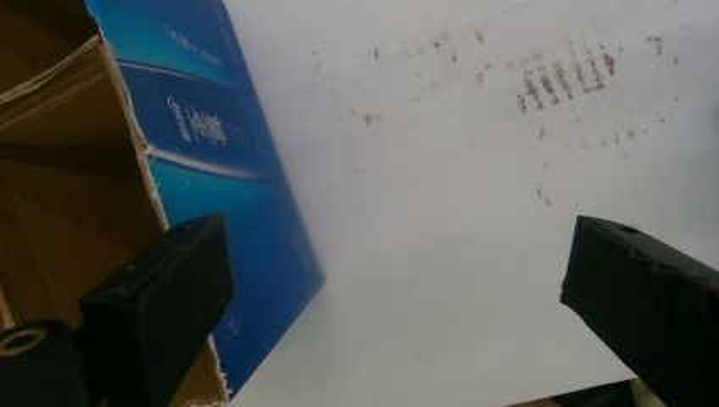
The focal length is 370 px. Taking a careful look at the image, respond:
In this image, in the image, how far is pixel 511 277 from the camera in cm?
29.2

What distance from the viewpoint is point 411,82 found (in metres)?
0.29

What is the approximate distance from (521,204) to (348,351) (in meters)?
0.19

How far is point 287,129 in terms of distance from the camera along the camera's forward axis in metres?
0.30

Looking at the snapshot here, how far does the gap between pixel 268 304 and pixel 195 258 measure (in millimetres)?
135

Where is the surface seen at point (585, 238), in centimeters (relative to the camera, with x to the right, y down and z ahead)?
(5.2, 0.8, 8.4)

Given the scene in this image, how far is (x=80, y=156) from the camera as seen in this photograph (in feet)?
0.75

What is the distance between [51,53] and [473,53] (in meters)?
0.29

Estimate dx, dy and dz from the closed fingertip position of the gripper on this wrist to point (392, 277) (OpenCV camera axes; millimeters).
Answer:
(17, 53, 190)

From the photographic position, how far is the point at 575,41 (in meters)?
0.27

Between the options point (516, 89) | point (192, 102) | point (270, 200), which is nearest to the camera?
point (192, 102)

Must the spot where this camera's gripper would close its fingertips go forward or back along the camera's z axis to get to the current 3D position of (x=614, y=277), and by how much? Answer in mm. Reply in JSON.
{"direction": "back", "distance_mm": 38}

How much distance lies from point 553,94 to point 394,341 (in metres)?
0.23

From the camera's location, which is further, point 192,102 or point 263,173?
point 263,173

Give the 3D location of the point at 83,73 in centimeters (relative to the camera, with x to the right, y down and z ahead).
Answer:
(-11.7, -5.5, 15.5)

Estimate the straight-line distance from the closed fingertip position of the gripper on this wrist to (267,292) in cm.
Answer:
12.0

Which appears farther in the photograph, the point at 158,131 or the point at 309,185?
the point at 309,185

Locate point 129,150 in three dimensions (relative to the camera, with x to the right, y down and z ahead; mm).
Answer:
(-171, -40, 271)

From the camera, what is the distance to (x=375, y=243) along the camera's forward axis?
0.994ft

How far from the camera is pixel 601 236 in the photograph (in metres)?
0.08

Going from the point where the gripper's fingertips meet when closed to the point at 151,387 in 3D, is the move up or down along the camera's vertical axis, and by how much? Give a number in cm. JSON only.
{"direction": "down", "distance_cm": 2.4}

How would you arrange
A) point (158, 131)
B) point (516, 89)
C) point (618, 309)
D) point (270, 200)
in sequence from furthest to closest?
point (516, 89)
point (270, 200)
point (158, 131)
point (618, 309)

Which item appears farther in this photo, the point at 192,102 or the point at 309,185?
the point at 309,185

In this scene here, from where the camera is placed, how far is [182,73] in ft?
0.63

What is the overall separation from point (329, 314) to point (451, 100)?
7.93 inches

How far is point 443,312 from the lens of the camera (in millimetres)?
301

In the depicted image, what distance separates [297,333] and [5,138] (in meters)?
0.23
